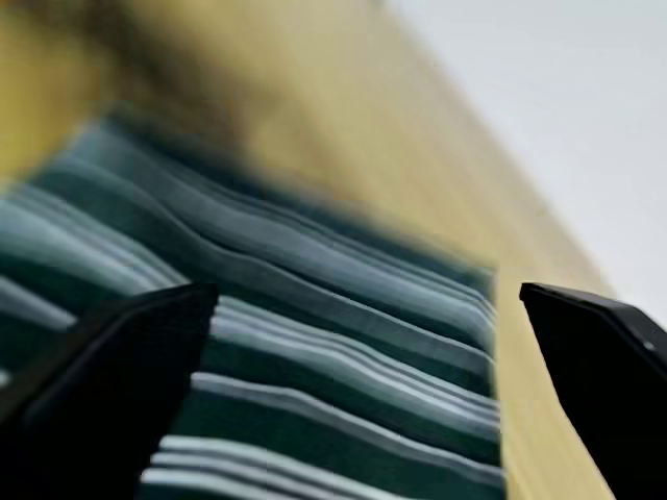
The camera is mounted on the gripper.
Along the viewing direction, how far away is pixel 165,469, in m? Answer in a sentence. It's about 0.13 metres away.
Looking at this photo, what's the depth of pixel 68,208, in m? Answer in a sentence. The camera is 0.16 metres from pixel 68,208.
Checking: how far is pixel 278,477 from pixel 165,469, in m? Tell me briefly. Roughly 0.05 metres in a straight line.
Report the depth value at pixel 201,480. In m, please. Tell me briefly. Close to 0.13 metres.
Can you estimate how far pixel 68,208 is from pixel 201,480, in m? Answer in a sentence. They're about 0.14 metres apart.
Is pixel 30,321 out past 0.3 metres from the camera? no
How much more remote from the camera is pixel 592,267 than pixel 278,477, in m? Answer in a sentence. Pixel 592,267 is farther by 0.34 metres.
